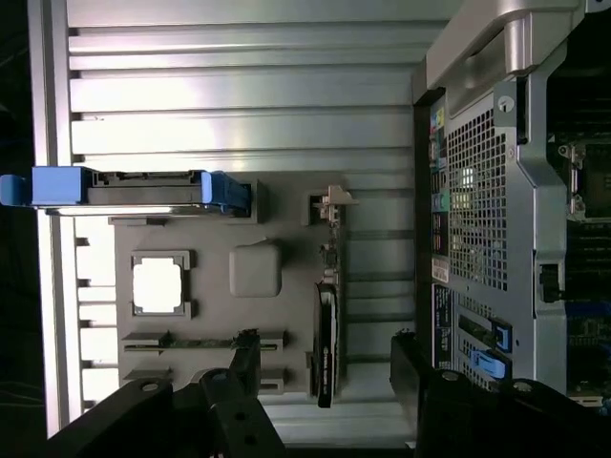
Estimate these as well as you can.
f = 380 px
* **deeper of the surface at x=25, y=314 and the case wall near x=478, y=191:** surface at x=25, y=314
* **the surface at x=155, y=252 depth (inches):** 13
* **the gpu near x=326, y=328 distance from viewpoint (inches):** 11
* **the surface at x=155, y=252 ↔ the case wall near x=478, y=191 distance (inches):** 11
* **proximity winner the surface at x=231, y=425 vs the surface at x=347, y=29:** surface at x=231, y=425
